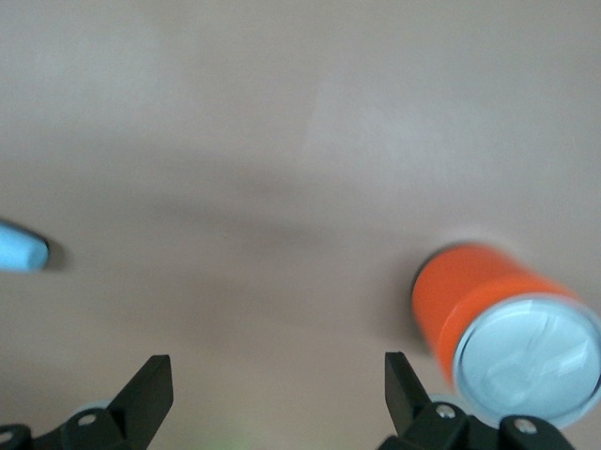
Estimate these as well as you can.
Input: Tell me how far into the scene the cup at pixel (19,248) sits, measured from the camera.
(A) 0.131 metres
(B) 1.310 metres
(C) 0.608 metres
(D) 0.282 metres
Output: C
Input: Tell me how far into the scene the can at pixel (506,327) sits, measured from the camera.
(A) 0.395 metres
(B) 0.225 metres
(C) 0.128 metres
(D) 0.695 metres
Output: A
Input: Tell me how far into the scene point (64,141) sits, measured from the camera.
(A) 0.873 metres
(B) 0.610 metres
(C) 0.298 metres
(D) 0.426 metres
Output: B
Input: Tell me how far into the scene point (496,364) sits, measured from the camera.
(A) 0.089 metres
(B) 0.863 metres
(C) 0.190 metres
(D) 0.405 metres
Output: D
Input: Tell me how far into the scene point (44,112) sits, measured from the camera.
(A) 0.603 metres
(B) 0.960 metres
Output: A
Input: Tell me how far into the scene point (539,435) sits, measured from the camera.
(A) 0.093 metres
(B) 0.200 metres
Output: A
